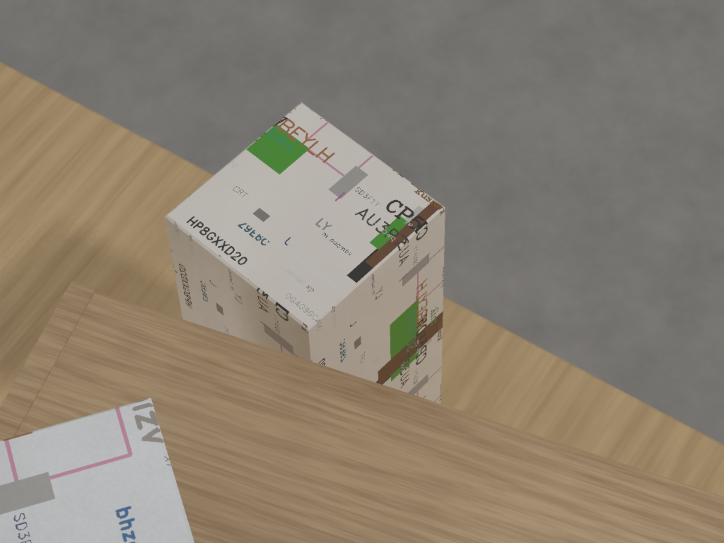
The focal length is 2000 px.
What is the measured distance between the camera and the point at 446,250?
195.9 cm

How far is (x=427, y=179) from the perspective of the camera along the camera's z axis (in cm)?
200.7

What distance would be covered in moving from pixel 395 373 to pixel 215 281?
0.09 metres

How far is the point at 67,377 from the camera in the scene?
20.37 inches

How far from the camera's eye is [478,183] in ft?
6.57

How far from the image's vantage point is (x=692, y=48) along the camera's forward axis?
2096mm

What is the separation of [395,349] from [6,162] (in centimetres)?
28.4

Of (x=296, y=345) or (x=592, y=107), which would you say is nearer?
(x=296, y=345)

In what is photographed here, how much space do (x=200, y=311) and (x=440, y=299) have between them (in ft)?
0.28

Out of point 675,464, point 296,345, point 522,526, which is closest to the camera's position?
point 522,526

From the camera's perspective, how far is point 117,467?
1.392 feet

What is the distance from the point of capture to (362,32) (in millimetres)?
2117

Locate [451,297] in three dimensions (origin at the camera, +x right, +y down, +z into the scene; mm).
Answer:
(86, 25, 1928)

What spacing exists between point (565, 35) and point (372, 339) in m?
1.46

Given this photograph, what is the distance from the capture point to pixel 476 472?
1.639ft

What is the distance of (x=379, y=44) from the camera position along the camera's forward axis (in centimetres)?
210.8

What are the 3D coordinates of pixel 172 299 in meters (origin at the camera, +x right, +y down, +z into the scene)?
(-0.083, 0.012, 0.879)

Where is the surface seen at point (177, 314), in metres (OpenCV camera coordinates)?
(-0.081, 0.019, 0.874)

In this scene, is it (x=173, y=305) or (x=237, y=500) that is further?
(x=173, y=305)

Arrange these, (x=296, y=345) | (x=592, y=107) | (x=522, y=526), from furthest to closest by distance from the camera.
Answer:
(x=592, y=107)
(x=296, y=345)
(x=522, y=526)

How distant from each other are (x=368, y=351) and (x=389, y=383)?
0.120 ft

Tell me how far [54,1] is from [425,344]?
1494 millimetres
